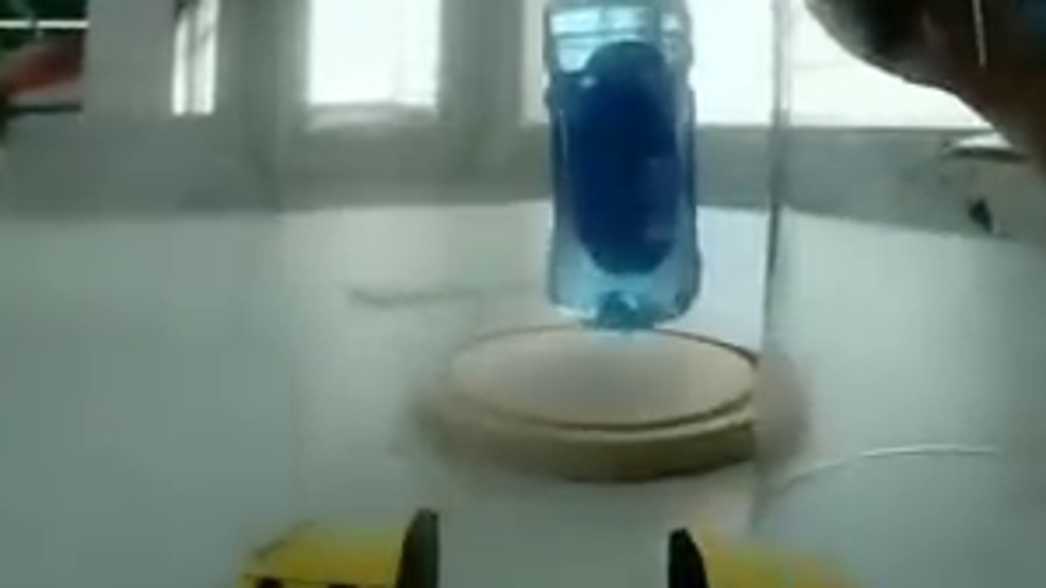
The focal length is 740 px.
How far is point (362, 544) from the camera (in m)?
0.097
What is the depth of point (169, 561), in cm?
19.1
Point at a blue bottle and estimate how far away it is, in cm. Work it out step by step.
Location: (620, 33)
Edge pixels: (549, 127), (693, 123)
Size in the image = sqrt((693 - 549)**2 + (127 - 123)**2) = 144 px
Physical size ~ 6.1 cm
Distance from the camera = focal length * physical size / size in the image = 740 * 6.1 / 144 = 31.3 cm
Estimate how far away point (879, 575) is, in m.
0.195
